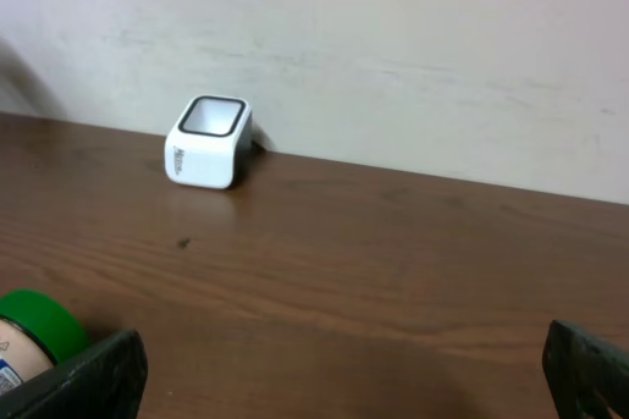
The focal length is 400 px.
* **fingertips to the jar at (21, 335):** 21 centimeters.
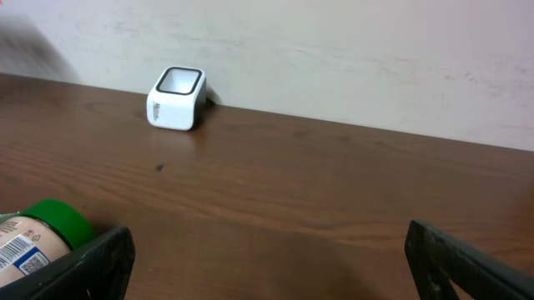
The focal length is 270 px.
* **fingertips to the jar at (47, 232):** 21 centimeters.
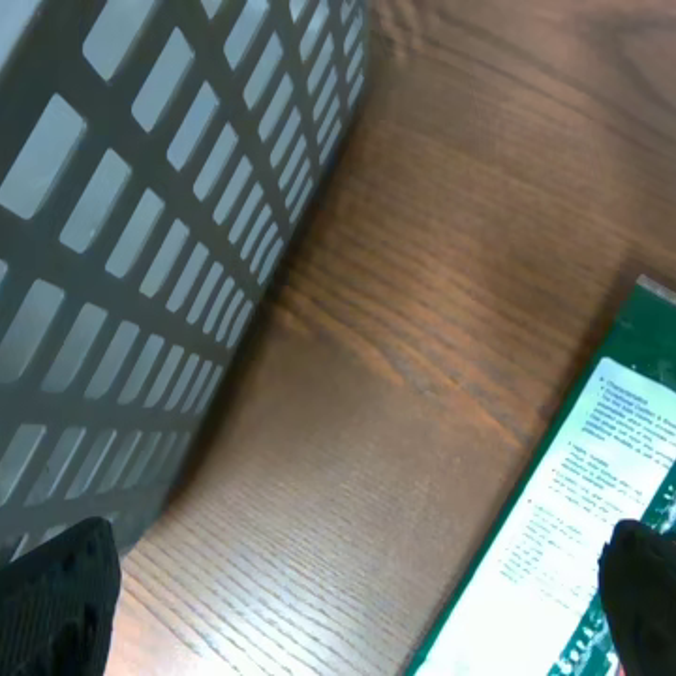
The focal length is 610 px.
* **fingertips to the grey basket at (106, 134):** 12 centimeters.
